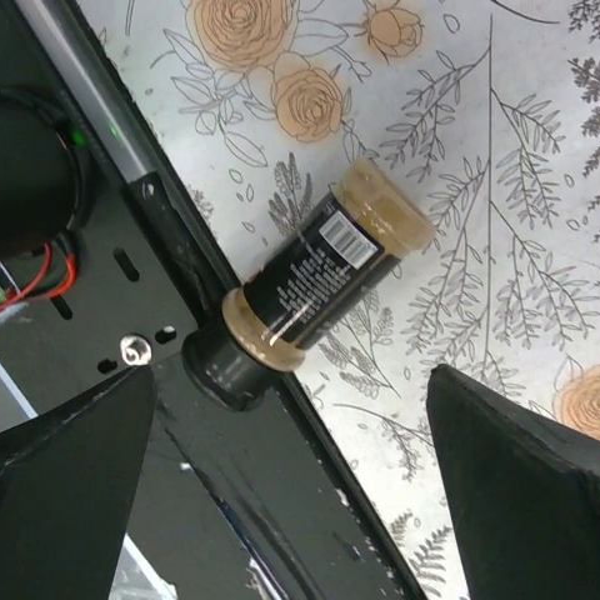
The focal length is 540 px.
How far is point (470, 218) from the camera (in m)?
0.21
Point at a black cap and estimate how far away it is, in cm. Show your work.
Location: (229, 374)
Edge pixels: (192, 333), (259, 398)
Apparent size = sqrt((259 - 192)^2 + (398 - 333)^2) = 93 px
Actual size ≈ 3.7 cm
Distance from the camera = focal length * actual size / apparent size = 540 * 3.7 / 93 = 21.5 cm
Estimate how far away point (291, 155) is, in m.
0.21
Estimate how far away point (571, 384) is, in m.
0.23
